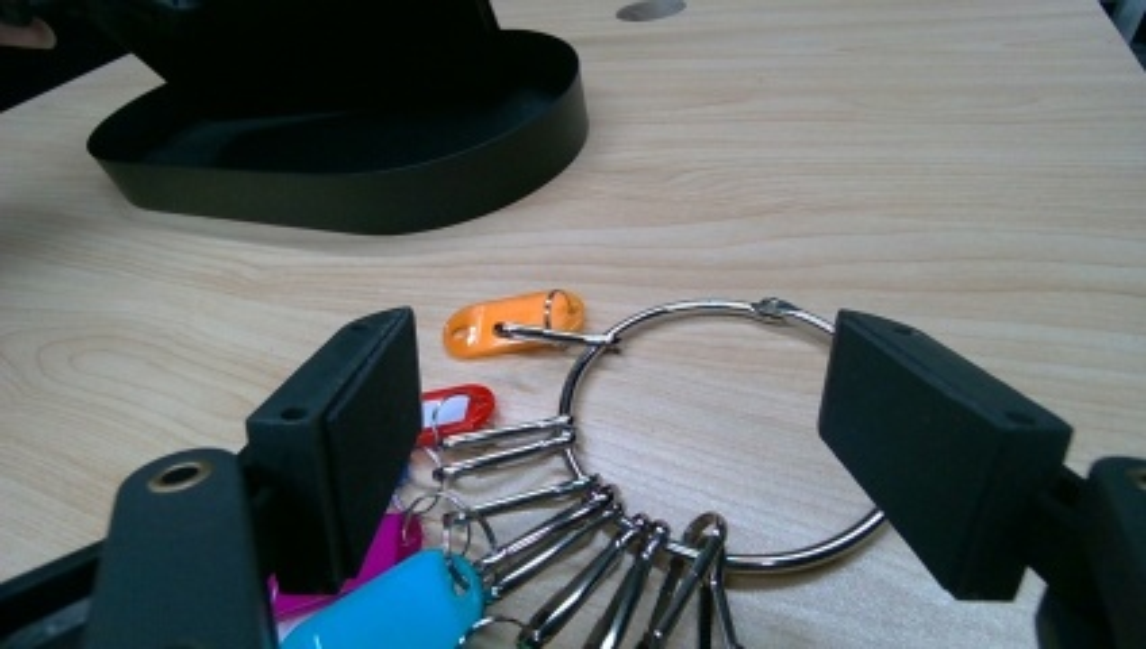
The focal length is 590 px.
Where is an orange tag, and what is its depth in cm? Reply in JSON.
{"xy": [550, 309], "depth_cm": 18.0}
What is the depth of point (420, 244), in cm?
24.4
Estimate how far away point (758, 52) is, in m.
0.33
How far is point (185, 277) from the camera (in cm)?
25.7
